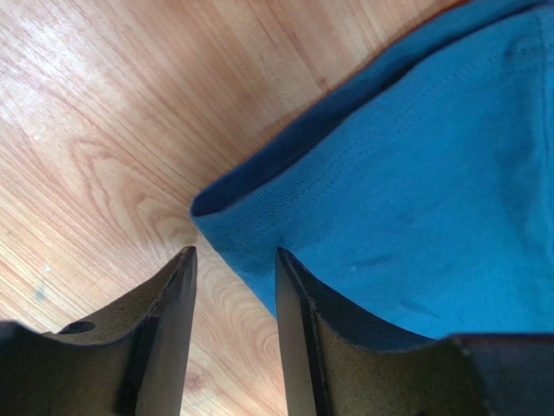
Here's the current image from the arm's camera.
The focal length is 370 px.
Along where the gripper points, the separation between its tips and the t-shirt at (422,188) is 0.035m.
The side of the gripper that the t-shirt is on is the right.
